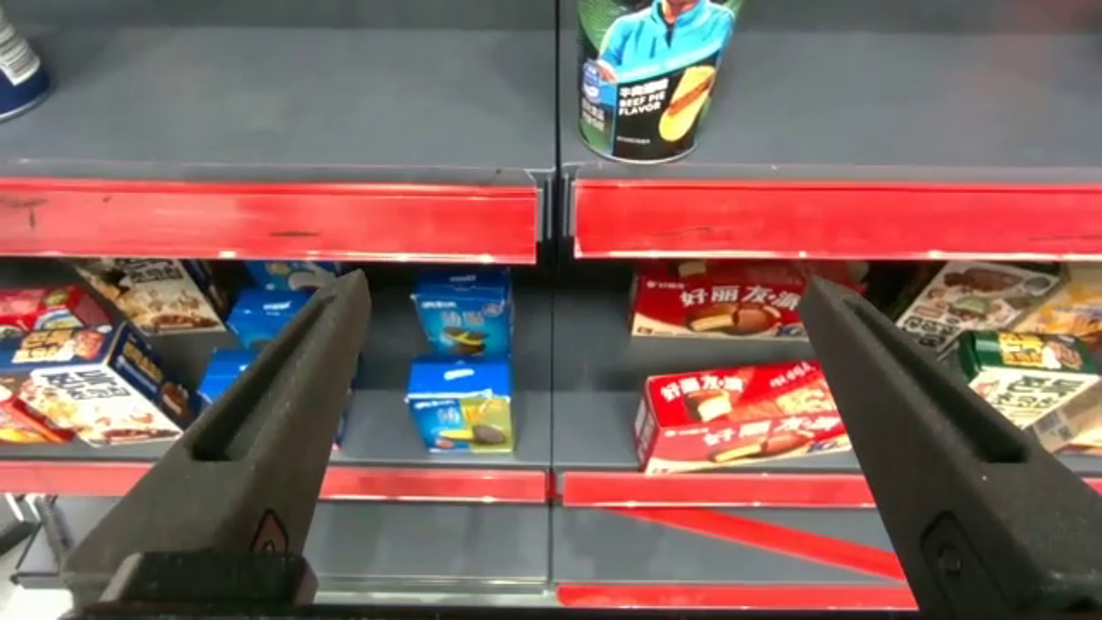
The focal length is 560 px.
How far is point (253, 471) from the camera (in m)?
0.074
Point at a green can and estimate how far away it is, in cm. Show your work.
Location: (656, 78)
Edge pixels: (579, 80), (715, 80)
Apparent size = 715 - 579 = 136 px
Physical size ≈ 6.6 cm
Distance from the camera = focal length * physical size / apparent size = 560 * 6.6 / 136 = 27.2 cm
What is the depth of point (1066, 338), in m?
0.558
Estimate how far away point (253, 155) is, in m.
0.288
